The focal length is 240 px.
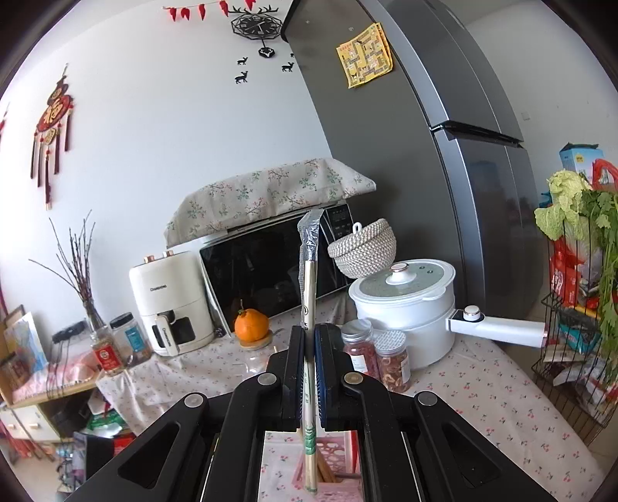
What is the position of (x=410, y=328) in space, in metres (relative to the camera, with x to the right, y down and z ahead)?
(0.181, 0.103, 0.402)

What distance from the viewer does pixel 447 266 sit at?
0.453 m

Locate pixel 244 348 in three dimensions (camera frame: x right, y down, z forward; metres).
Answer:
(-0.152, 0.176, 0.510)

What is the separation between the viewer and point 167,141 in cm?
74.5

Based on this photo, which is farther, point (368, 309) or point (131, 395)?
point (131, 395)

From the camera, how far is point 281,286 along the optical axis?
65.7 centimetres

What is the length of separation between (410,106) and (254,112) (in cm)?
67.2

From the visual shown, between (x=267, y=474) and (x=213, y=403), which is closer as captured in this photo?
(x=213, y=403)

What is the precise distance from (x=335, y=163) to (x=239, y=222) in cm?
32.4

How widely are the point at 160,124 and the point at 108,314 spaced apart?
83.1 cm

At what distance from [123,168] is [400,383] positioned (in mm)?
1180

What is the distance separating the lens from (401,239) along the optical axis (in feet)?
2.556

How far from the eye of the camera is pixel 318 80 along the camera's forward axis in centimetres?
80.0

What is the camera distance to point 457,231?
0.556 meters

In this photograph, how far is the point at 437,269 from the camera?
461 mm

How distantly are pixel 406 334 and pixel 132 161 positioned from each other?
1118 mm

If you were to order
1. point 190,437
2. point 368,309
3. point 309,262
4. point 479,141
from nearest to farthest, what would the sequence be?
point 190,437, point 309,262, point 368,309, point 479,141

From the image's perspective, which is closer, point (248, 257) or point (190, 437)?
point (190, 437)

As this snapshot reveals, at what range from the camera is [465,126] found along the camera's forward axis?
46.2cm

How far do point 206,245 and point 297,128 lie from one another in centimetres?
70.0

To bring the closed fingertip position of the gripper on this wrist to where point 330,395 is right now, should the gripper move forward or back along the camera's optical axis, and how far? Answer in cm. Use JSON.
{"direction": "back", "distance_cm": 5.8}

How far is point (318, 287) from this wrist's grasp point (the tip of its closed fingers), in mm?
572

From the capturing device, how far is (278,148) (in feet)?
2.978

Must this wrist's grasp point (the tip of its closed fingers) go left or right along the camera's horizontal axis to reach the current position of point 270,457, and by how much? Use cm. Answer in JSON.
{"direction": "left", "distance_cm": 7.1}

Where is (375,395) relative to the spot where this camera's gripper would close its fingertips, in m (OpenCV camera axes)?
(0.020, 0.004, -0.061)

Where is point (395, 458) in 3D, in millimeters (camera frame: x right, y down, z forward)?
(21, 45, 42)

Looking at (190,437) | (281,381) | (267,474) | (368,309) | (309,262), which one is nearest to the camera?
(190,437)
